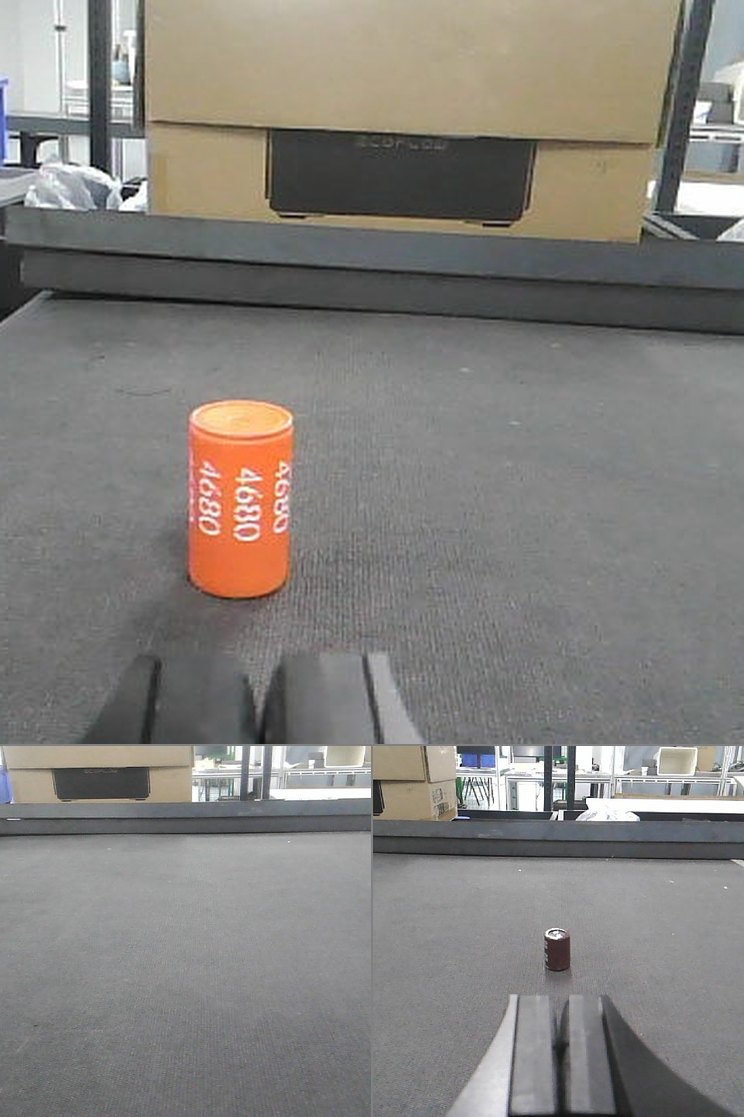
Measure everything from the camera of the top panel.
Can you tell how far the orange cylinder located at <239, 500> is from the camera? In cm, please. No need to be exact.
42 centimeters
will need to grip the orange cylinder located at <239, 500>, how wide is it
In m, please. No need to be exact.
0.04 meters
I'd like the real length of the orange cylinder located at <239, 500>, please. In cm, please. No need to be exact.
9 centimeters
